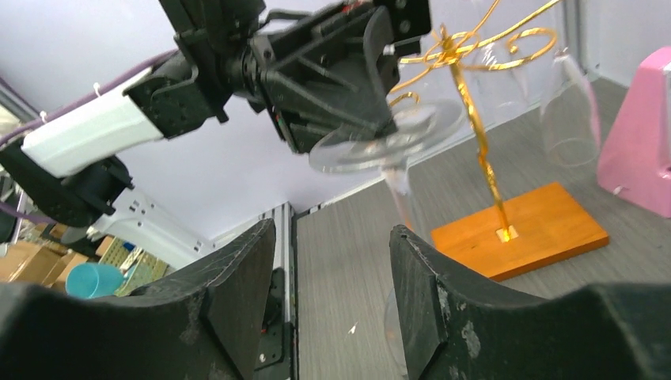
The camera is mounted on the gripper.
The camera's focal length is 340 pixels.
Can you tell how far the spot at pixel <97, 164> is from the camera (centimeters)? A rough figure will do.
43
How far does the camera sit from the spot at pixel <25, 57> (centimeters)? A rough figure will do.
61
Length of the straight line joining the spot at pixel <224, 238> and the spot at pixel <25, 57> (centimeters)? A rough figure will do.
53
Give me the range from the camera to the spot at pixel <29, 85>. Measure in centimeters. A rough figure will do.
63
